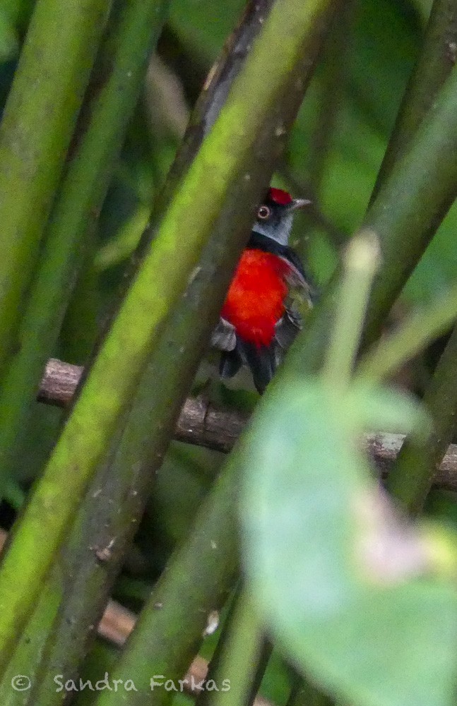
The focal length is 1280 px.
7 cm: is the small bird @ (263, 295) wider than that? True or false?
false

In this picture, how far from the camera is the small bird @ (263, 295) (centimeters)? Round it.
approx. 59 cm

